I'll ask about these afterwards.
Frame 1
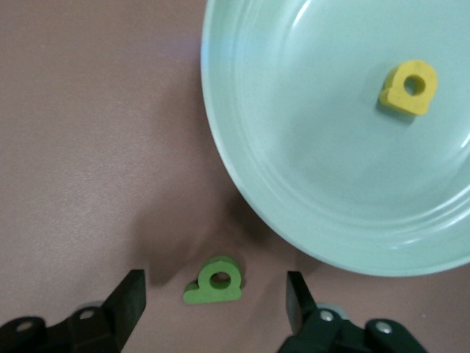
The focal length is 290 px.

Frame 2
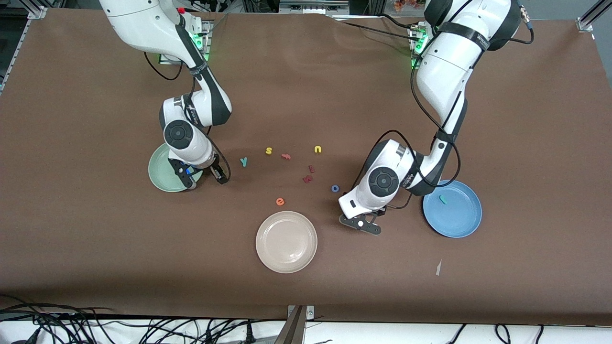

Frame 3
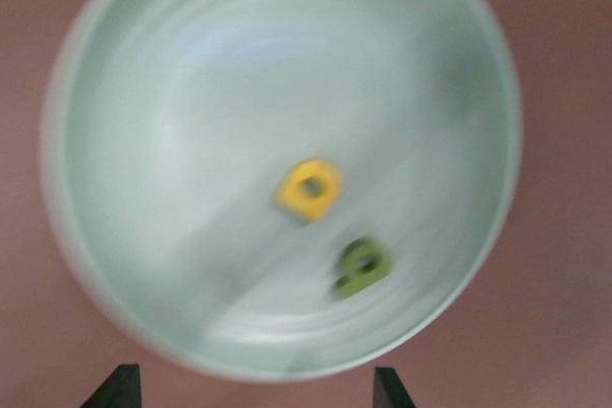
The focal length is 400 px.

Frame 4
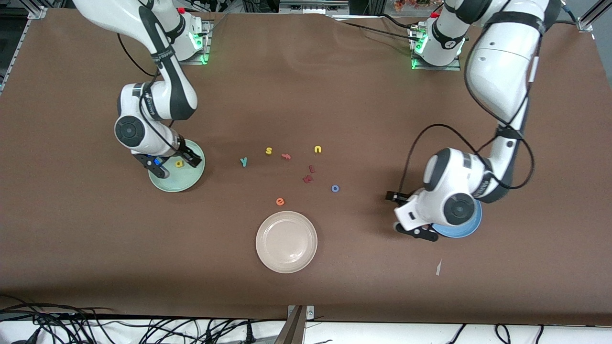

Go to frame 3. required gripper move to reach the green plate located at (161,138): Left: 4.4 centimeters, up: 9.8 centimeters and forward: 2.1 centimeters
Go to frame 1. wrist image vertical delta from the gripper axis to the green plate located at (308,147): Up: 7.7 centimeters
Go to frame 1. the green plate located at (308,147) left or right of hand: Right
